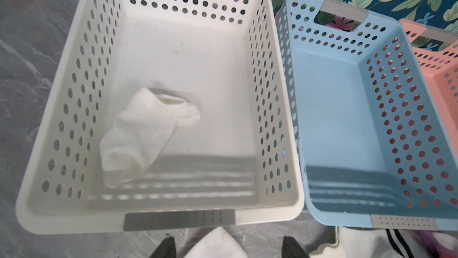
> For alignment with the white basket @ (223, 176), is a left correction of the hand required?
Yes
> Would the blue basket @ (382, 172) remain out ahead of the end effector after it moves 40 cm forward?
No
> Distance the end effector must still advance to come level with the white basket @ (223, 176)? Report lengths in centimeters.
Around 13.3 cm
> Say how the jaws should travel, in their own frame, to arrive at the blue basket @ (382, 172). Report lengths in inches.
Right 9.3 in, down 3.8 in and forward 7.2 in
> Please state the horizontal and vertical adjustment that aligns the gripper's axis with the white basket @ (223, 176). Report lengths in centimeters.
Left 1.2 cm and down 6.2 cm
